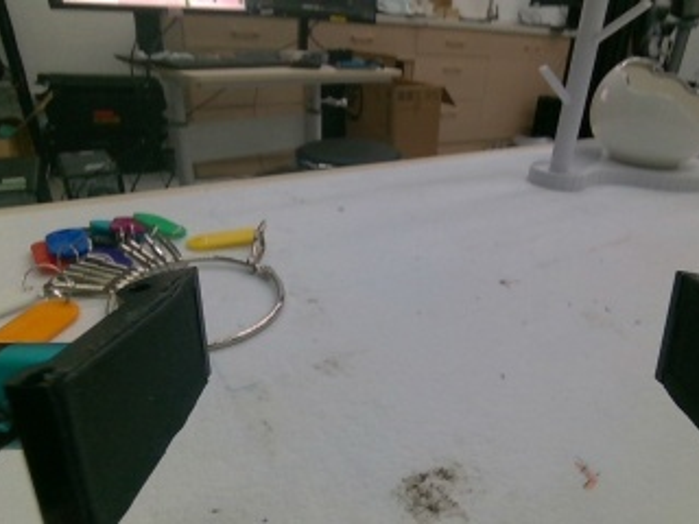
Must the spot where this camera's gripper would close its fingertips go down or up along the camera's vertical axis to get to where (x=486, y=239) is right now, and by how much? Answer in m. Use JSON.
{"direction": "up", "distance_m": 0.024}

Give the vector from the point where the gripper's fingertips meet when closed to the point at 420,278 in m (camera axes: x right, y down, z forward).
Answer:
(0.025, 0.002, 0.174)

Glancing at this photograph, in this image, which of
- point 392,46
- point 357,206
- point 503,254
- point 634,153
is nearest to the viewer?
point 503,254

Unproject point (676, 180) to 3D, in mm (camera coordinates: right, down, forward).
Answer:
(336, -84, 462)

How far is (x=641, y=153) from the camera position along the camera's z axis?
48.8 cm

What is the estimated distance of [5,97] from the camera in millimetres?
2474

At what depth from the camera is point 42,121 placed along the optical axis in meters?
2.112

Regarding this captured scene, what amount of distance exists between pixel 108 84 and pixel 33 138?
42.3 cm

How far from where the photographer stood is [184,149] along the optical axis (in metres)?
1.799

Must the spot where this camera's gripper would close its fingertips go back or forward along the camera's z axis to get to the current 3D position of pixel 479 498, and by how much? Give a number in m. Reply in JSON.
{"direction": "forward", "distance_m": 0.039}

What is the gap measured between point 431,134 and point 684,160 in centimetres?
210.3

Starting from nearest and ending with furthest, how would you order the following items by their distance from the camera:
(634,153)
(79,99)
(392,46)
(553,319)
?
(553,319)
(634,153)
(79,99)
(392,46)

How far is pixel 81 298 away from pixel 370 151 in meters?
1.175

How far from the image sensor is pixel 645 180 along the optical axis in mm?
470

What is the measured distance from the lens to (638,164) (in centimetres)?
50.3

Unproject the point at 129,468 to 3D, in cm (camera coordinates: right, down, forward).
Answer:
(-3.0, 2.8, 6.7)

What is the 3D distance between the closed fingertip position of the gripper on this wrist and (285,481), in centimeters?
8.9

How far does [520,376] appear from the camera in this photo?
0.206m

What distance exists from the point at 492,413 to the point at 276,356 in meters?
0.097

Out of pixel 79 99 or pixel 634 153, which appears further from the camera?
pixel 79 99

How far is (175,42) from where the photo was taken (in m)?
2.305

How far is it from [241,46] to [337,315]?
8.041 ft

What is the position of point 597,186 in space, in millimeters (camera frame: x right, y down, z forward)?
(256, -78, 470)

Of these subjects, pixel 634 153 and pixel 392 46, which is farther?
pixel 392 46

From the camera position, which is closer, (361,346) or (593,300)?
(361,346)

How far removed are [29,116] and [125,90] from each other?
459 mm

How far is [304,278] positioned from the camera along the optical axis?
284 millimetres
